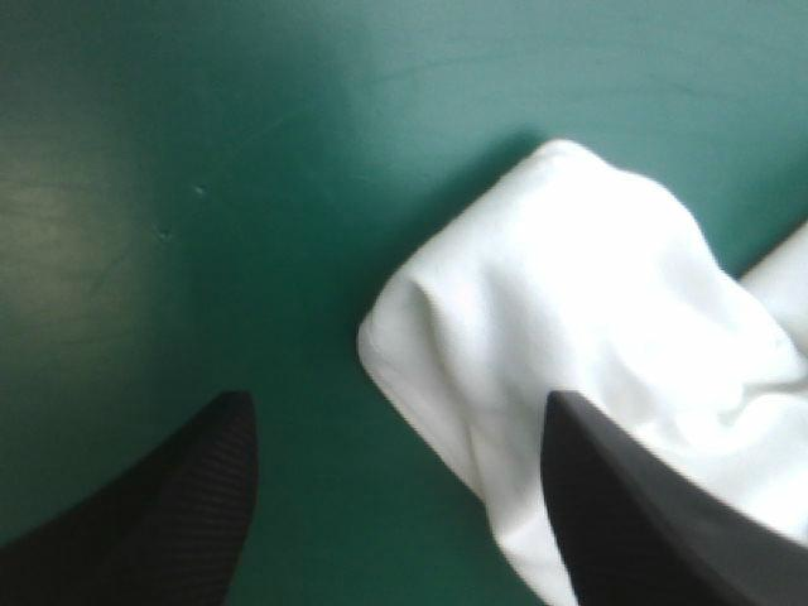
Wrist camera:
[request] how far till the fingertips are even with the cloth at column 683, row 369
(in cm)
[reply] 3.8cm from the fingertips.
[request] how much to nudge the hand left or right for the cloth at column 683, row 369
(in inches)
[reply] Something like 2.8in to the right.
